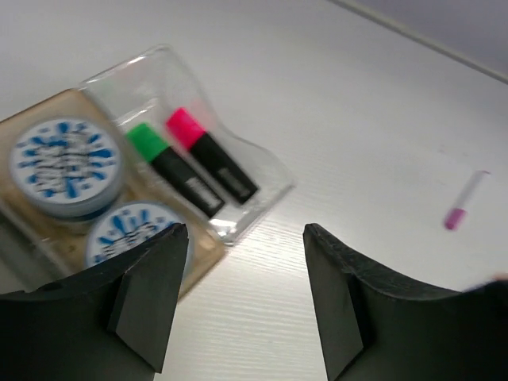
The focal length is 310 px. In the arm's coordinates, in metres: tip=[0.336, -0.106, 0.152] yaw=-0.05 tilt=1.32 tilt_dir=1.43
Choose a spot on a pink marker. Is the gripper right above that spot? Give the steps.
Pink marker: pixel (457, 213)
Where the gripper would land: (213, 258)
Gap right in the image ≈ 0.318 m
Gap up in the image ≈ 0.086 m
Image right, in the arm's axes = (cos(yaw), sin(yaw)) = (cos(-0.05), sin(-0.05)) = (0.999, -0.050)
Image up, in the arm's axes = (-sin(yaw), cos(yaw)) = (0.050, 0.999)
Move = gap right · image right + gap up · image up = 0.318 · (0.999, -0.050) + 0.086 · (0.050, 0.999) = (0.322, 0.070) m
Target = tip + move = (0.336, -0.106) + (0.322, 0.070) = (0.658, -0.036) m
Distance to move = √(0.322² + 0.070²) = 0.330 m
Lined up (within 0.02 m)? 0.330 ≥ 0.02, so no
